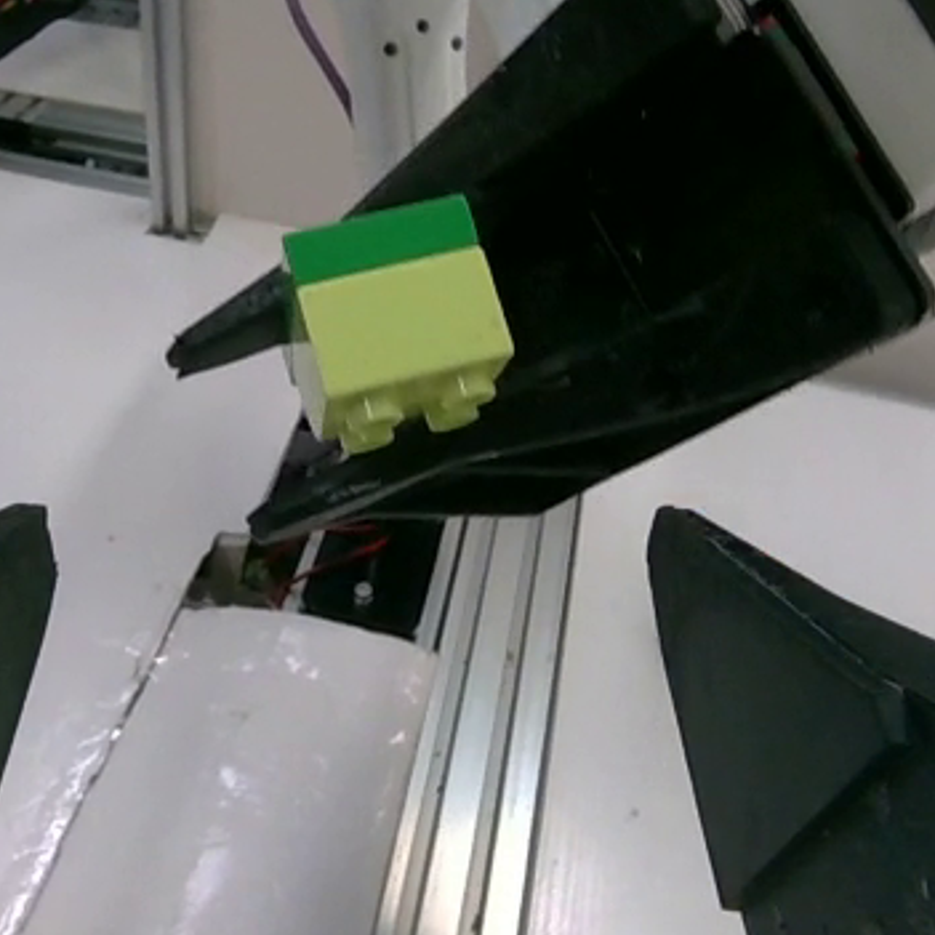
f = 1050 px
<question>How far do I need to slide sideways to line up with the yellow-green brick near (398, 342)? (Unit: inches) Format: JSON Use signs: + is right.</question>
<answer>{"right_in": 0.3}</answer>
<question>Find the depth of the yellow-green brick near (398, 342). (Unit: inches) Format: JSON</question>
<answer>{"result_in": 6.6}</answer>
